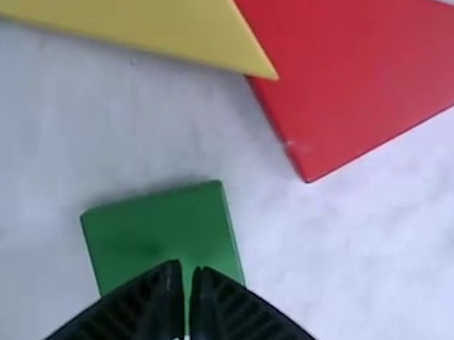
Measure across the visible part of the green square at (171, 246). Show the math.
True size: about 3.5 cm
Edges: (92, 264), (232, 233)
Size in the image = sqrt((232 - 92)^2 + (264 - 233)^2) = 143 px
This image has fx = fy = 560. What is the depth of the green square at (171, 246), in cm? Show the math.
Distance = focal length * true size / size in the image = 560 * 3.5 / 143 = 13.7 cm
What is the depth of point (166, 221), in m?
0.135
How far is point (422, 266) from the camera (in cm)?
14.4
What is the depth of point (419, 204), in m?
0.142
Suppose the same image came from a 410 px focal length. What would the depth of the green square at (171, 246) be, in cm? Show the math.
Distance = focal length * true size / size in the image = 410 * 3.5 / 143 = 10.0 cm
